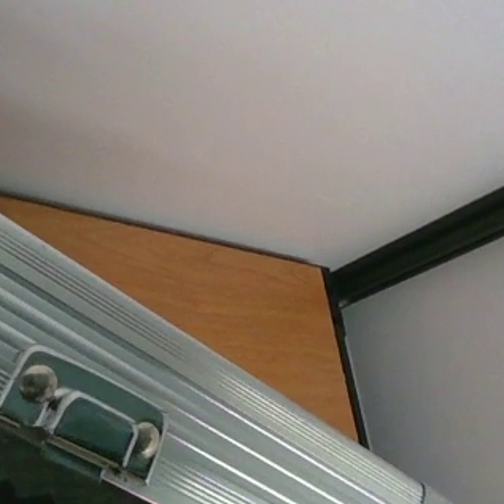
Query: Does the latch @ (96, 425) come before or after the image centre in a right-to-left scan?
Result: after
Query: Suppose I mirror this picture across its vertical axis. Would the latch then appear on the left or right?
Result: right
